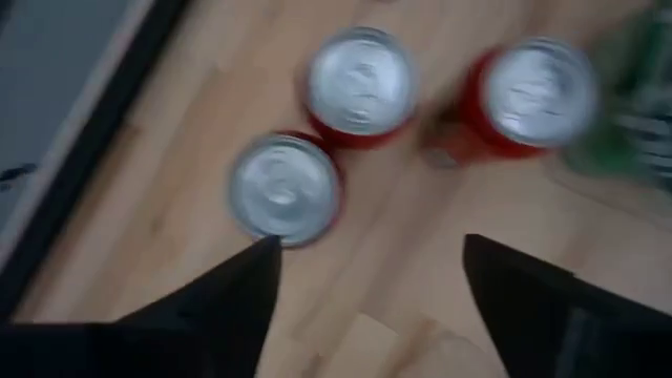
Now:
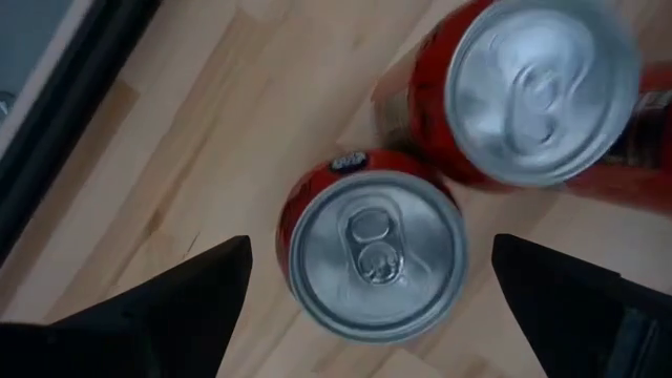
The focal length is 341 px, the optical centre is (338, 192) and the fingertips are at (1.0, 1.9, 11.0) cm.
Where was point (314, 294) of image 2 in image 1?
[246, 218]
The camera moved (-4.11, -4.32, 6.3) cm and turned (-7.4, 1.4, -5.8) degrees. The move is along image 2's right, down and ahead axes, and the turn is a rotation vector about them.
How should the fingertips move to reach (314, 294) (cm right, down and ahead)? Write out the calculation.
In image 1: (246, 218)
Lens distortion: small
Without the rotation = (246, 218) rotated by (7.4, -1.4, 5.8) degrees = (237, 164)
Parallax in y = 164 − 294 = -130 px
Pixels from centre = 164 − 192 = -28 px
Depth = (focal length × move down − pixels from centre × move ahead) ÷ parallax = (341 × (-4.32) − (-28) × 6.3) ÷ (-130) = (-1473.12 − (-176.4)) ÷ (-130) = -1296.72 ÷ (-130) = 10.0 cm
Right of the camera = (x − centre x) × depth ÷ focal length = (314 − 338) × 10.0 ÷ 341 = -0.7 cm
Down from the camera = (y − centre y) × depth ÷ focal length = (294 − 192) × 10.0 ÷ 341 = 3.0 cm
Offset = (right, down, depth) − fingertips = (-0.7, 3.0, 10.0) − (1.0, 1.9, 11.0) = (-1.7, 1.1, -1.0) cm
Is that point where the fingertips would close? yes
